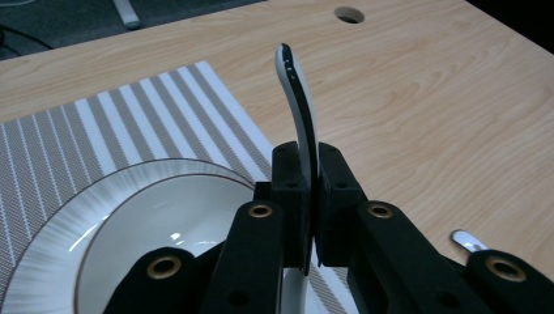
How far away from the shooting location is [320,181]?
0.09 meters

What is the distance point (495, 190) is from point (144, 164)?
0.34 meters

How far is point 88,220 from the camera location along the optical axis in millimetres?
214

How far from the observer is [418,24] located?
1.498 feet

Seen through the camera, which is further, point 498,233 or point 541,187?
point 541,187

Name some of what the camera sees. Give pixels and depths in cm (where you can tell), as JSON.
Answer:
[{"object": "white ribbed plate", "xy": [77, 221], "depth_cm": 20.9}, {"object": "striped placemat", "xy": [116, 131], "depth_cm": 28.1}, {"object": "white ceramic spoon", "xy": [298, 98]}]

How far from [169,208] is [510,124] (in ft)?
1.33

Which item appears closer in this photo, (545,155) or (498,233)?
(498,233)

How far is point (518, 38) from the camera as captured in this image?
0.47 metres

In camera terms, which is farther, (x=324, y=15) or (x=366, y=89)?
(x=324, y=15)

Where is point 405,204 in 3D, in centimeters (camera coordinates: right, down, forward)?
(12.4, 4.6, 27.2)

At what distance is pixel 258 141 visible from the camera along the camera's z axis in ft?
0.96

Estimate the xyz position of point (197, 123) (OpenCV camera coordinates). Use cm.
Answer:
(-8.3, -3.5, 29.7)

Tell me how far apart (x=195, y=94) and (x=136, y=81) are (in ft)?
0.23

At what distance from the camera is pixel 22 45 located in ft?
3.75

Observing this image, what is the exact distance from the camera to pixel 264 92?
335 mm

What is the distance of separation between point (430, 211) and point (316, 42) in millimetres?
265

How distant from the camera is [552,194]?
29.8 cm
